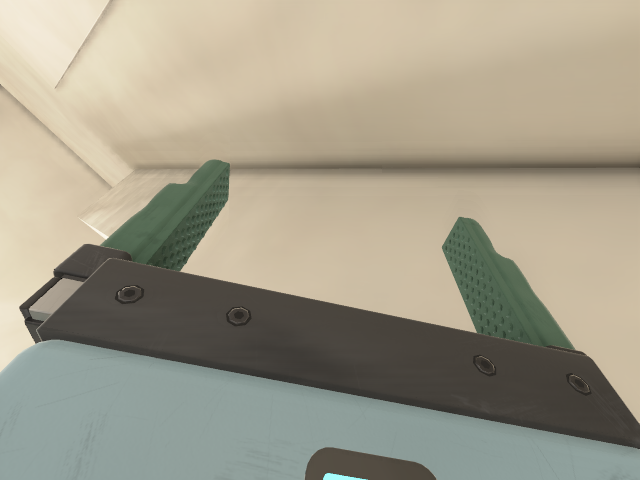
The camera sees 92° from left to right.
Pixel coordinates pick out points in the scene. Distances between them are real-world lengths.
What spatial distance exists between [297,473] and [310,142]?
52.7 centimetres

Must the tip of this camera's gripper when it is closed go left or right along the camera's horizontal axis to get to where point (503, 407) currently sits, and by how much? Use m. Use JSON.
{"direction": "right", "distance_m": 0.022}

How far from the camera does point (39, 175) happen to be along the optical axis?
6.030 feet

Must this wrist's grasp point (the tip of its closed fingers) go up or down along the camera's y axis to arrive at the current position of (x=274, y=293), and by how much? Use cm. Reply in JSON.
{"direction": "down", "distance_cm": 2.7}

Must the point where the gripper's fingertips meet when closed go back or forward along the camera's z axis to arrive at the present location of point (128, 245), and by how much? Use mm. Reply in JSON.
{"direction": "back", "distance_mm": 66}

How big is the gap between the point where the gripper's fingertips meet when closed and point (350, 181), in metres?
0.349

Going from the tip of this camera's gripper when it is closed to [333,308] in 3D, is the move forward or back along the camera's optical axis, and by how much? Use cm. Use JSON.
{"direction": "back", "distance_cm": 8.5}

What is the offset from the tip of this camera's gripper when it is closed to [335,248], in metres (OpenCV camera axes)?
(0.009, 0.027, 0.243)

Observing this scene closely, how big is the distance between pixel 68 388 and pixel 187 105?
29.65 inches

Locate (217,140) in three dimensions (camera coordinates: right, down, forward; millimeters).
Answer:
(-239, -232, 719)

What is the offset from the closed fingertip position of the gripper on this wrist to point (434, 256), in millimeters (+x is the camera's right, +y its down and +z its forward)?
(107, 33, 165)

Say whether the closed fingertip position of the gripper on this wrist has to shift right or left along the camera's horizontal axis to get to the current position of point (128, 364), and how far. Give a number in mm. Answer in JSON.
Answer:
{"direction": "left", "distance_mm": 40}

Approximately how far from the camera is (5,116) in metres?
1.703

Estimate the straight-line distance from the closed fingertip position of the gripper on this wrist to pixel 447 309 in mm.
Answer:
175

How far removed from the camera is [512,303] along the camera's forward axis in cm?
10.3

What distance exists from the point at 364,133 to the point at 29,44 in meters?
1.143

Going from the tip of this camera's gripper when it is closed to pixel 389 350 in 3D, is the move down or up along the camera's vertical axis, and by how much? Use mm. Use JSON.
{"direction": "down", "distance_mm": 38}

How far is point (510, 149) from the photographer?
0.340m

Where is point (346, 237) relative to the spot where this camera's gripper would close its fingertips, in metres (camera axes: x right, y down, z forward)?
(0.023, 0.013, 0.248)

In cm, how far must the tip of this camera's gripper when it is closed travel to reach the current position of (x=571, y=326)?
19.9
